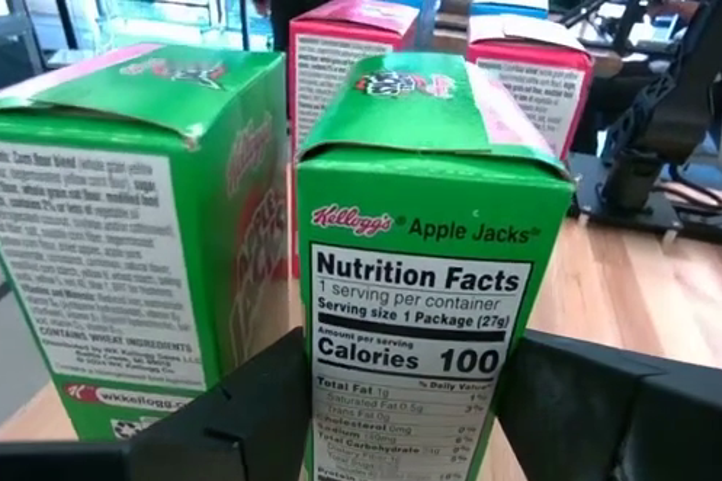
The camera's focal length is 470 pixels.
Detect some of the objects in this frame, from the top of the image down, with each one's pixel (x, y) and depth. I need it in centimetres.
1. red cereal box: [329, 39]; 17.6 cm
2. red cereal box: [546, 70]; 15.9 cm

